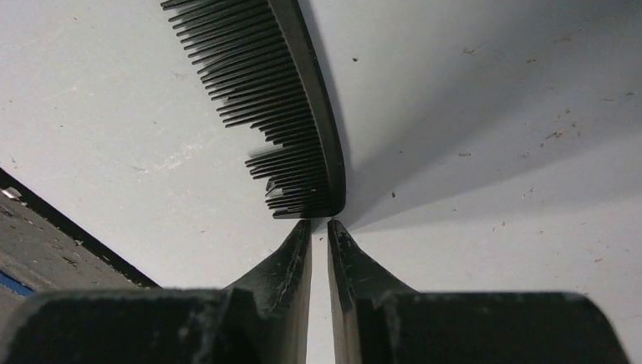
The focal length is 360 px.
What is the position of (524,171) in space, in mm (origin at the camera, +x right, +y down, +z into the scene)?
(72, -4, 127)

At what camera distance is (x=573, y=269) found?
15.9 cm

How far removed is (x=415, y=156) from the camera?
4.95 inches

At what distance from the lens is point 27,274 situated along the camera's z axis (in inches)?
7.10

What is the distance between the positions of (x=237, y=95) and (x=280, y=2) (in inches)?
1.25

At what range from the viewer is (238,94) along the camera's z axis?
0.375ft

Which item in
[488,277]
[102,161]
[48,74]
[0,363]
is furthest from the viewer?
[488,277]

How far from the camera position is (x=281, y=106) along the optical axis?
0.378 ft

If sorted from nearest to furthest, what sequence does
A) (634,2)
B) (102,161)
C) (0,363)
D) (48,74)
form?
(0,363), (634,2), (48,74), (102,161)

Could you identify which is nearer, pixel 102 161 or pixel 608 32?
pixel 608 32

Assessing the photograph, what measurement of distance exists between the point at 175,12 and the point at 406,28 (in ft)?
0.213

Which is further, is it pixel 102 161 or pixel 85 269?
pixel 85 269

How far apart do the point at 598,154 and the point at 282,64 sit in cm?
11.0

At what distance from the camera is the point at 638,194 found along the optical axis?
0.131m

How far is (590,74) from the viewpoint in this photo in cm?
10.4

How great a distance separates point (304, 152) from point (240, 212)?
4.2cm

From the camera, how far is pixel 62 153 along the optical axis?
134mm

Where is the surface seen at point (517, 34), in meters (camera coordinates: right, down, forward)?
(0.054, -0.041, 0.099)

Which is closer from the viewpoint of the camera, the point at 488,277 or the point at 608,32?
the point at 608,32

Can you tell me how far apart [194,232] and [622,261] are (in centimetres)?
18.6

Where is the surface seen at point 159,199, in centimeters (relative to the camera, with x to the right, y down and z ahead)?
(-6.6, 0.7, 14.6)

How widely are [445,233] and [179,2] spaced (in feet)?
0.411

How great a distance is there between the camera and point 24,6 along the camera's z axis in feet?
0.332
